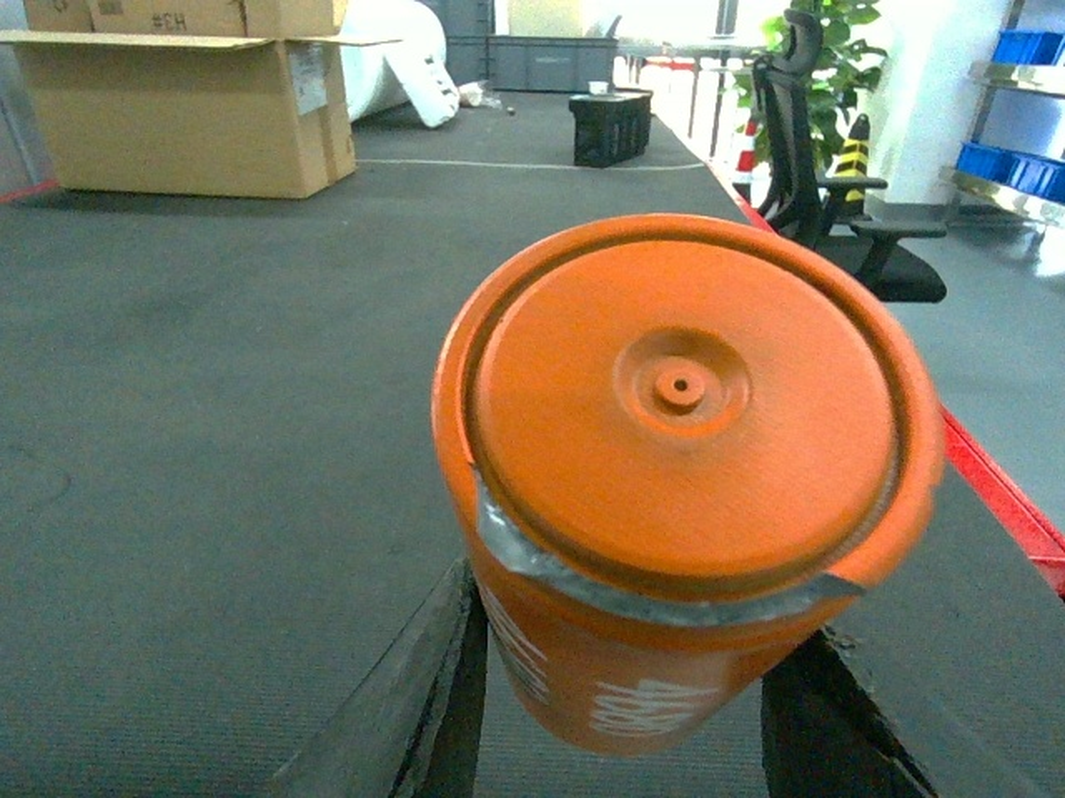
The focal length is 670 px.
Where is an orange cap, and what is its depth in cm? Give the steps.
Position in the image: (683, 482)
Edge pixels: (507, 261), (808, 636)
Size in the image = sqrt((808 - 507)^2 + (636 - 261)^2) = 481 px
Physical size ≈ 4.7 cm
Distance = focal length * physical size / size in the image = 670 * 4.7 / 481 = 6.5 cm
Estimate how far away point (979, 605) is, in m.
0.39
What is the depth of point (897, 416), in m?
0.07
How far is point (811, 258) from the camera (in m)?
0.07
